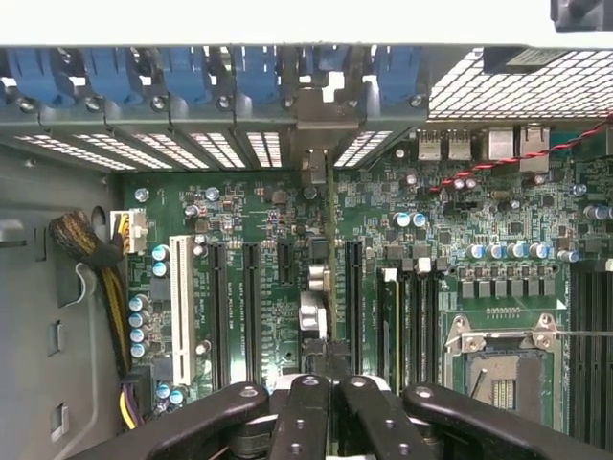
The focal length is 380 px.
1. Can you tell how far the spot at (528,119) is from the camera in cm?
Approximately 19.5 cm.
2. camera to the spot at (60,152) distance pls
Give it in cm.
Approximately 15.7 cm.
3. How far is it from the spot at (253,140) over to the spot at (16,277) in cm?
Approximately 10.6 cm.
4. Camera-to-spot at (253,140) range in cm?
Approximately 14.5 cm.
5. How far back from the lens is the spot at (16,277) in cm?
Approximately 14.4 cm.
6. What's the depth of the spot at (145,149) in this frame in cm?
Approximately 15.9 cm.
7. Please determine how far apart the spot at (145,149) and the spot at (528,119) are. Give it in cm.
Approximately 18.9 cm.
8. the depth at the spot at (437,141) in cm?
Approximately 21.5 cm.
